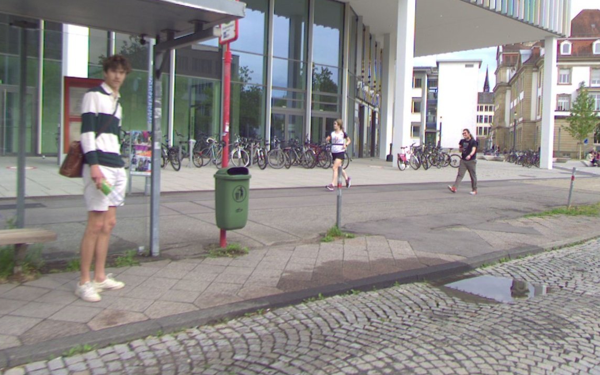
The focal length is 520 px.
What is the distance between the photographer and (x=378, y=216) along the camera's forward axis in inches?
362

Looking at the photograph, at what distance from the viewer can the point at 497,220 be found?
966cm

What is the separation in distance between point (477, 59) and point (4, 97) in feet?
238

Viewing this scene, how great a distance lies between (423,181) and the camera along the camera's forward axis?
16.4 meters

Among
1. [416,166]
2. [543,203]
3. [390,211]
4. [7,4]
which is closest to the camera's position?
[7,4]

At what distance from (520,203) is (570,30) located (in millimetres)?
24908

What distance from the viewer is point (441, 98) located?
7200 cm

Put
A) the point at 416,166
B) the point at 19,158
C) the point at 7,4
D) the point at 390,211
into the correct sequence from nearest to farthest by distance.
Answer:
1. the point at 7,4
2. the point at 19,158
3. the point at 390,211
4. the point at 416,166

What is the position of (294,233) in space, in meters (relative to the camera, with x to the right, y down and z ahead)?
(-0.07, 0.62, 7.37)

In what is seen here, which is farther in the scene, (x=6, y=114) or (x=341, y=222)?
(x=341, y=222)

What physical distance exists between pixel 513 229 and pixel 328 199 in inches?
151

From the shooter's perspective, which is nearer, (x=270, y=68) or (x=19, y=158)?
(x=19, y=158)

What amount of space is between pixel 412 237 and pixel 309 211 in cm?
231

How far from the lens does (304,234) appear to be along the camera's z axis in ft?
24.1

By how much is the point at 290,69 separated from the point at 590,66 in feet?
217

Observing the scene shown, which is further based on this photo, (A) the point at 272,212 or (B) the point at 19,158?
(A) the point at 272,212

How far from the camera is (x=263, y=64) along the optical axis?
23524 millimetres

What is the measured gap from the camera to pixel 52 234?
14.8 feet

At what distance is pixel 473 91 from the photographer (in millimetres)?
70780

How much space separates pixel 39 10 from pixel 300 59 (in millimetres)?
20403

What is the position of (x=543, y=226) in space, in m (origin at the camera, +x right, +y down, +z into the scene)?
(4.32, 0.66, 9.33)

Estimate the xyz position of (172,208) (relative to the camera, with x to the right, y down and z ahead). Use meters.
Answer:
(-2.12, 0.34, 8.66)

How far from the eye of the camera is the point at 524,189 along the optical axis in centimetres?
1587
